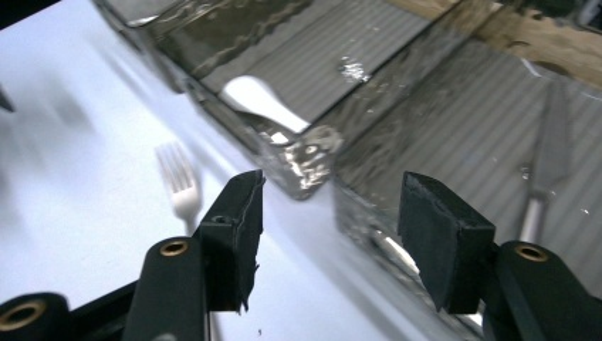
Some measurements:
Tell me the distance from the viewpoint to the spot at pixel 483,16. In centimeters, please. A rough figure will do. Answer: about 24 centimeters
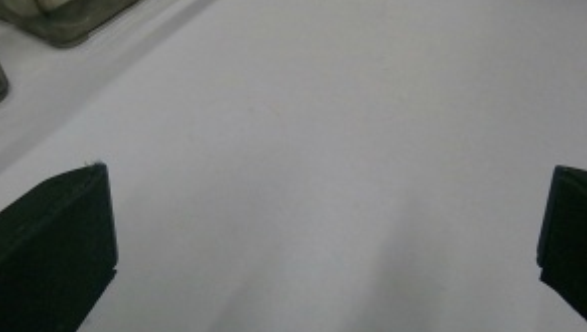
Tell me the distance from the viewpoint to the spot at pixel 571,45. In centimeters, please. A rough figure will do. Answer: about 25 centimeters
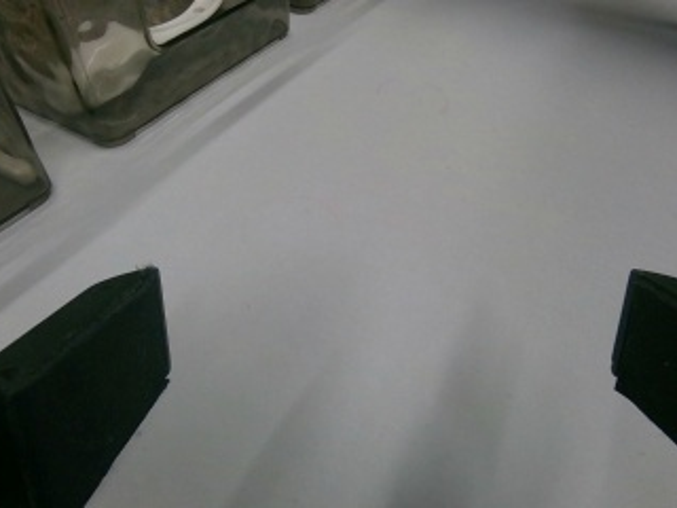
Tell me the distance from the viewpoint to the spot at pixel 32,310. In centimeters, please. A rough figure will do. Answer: about 15 centimeters
